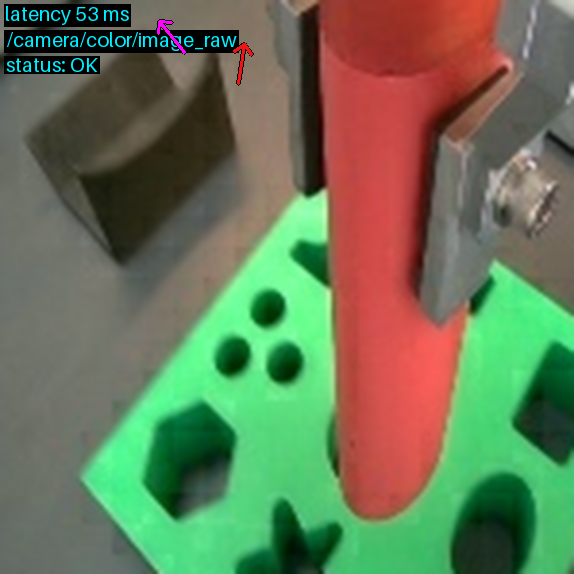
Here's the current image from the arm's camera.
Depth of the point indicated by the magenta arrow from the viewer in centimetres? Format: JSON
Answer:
{"result_cm": 59.3}
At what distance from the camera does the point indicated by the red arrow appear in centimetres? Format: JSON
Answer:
{"result_cm": 56.4}
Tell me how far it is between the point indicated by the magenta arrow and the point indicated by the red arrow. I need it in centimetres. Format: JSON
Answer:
{"result_cm": 8.9}
